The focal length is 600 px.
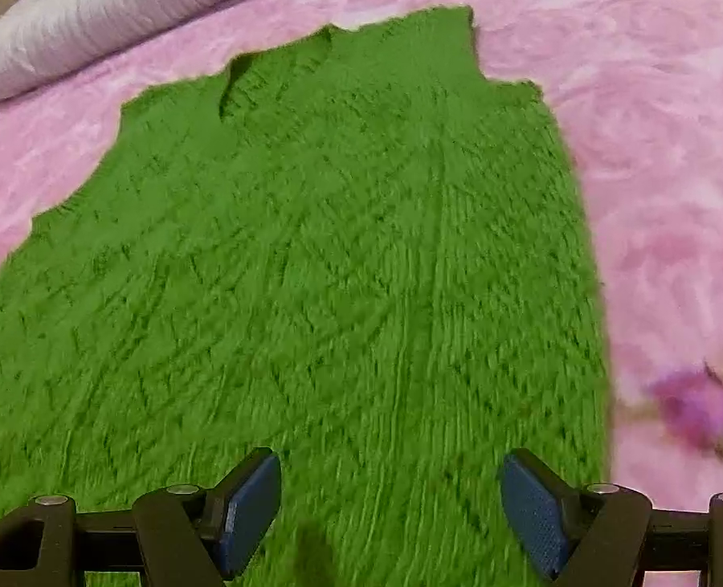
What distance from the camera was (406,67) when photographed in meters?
0.398

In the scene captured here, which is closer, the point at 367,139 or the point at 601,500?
the point at 601,500

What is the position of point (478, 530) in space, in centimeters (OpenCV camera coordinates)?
(3.4, 6.9, 16.4)

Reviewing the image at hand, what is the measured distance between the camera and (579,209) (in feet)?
0.796

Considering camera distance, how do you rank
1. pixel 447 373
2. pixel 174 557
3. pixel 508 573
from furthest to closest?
1. pixel 447 373
2. pixel 508 573
3. pixel 174 557

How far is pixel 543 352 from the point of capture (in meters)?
0.198

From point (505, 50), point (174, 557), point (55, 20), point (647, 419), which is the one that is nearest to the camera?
point (174, 557)

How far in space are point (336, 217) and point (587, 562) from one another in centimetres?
24.4

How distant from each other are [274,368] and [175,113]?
1.145 ft

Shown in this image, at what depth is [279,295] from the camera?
268 millimetres

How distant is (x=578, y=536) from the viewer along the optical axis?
83 mm

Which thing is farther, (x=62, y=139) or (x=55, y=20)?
(x=55, y=20)

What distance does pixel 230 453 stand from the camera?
212mm

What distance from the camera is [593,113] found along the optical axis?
0.316 metres

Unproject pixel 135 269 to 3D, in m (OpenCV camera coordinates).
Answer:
(-0.132, -0.015, 0.334)

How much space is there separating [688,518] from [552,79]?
0.335 m

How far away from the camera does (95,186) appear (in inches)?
18.39

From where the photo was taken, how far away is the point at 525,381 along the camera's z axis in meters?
0.193

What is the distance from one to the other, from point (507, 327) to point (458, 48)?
0.266m

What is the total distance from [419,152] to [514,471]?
0.229 metres

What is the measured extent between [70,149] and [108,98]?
0.359 ft

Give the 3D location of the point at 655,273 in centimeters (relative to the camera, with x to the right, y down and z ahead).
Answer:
(11.6, -0.9, 21.9)

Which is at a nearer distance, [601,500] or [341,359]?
[601,500]
